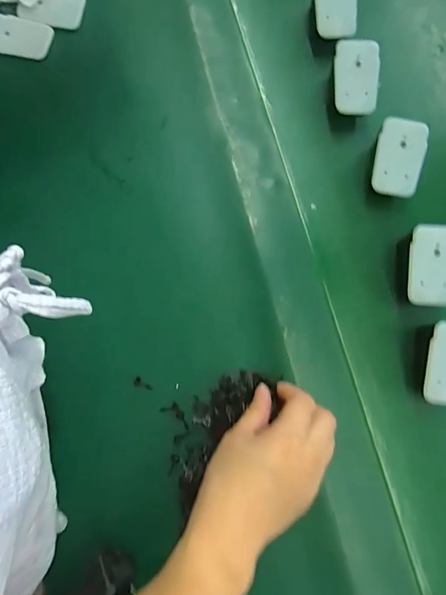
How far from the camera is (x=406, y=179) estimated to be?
1.126 feet

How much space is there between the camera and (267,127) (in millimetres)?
371

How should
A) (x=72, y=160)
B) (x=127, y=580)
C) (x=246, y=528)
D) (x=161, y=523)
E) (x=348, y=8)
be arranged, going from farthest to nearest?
(x=72, y=160)
(x=348, y=8)
(x=161, y=523)
(x=127, y=580)
(x=246, y=528)

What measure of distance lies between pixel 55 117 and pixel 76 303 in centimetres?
32.4

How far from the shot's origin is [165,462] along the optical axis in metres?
0.33

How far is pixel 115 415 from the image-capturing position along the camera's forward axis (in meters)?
0.34

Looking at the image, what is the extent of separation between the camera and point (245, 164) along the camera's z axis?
1.165 ft

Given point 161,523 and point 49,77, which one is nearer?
point 161,523

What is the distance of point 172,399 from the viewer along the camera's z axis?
331mm

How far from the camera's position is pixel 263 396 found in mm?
311

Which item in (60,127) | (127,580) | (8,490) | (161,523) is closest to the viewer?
(8,490)

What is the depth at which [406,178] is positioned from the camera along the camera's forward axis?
0.34 meters

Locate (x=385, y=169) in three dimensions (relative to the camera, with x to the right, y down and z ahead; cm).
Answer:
(15.2, -12.1, 34.0)

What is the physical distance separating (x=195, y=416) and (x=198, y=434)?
0.01 metres

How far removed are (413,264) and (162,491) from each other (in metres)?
0.30

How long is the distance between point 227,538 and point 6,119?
506mm

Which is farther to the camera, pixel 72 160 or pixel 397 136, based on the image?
pixel 72 160

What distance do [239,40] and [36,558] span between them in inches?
20.54

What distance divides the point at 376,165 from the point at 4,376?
34.3 centimetres

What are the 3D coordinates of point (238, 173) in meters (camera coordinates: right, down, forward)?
(0.015, -0.124, 0.357)

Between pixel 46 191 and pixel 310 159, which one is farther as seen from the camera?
pixel 46 191

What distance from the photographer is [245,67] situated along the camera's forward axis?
0.38 meters

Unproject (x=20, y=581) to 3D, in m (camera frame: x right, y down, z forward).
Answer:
(-0.154, 0.215, 0.280)
